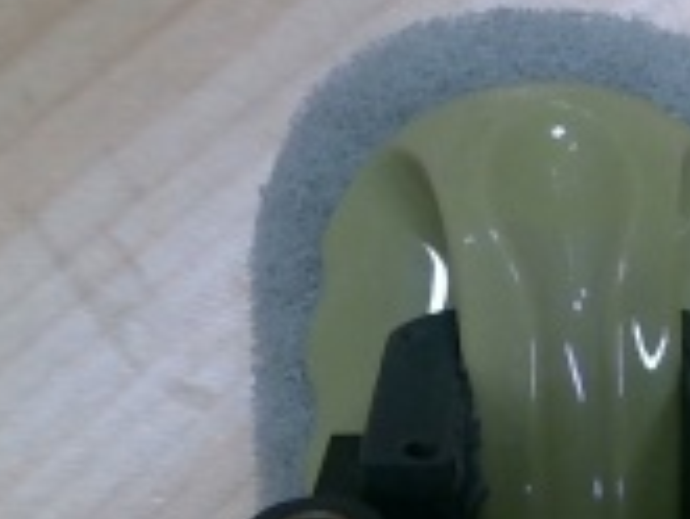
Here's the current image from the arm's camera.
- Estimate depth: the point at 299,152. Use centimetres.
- The range from the camera to the point at 299,152 is 14.6 centimetres.
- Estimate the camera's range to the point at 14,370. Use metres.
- The range from the camera to the point at 14,370 is 0.153 metres.
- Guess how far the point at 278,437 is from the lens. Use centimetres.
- The camera is separated from the point at 278,437 by 14.0 centimetres.
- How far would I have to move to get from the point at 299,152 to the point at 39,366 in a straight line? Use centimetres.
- Taking depth into account, the point at 299,152 and the point at 39,366 are 5.4 centimetres apart.
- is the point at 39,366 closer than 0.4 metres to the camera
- yes
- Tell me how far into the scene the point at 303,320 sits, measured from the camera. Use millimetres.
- In camera coordinates, the point at 303,320 has a depth of 129 millimetres.
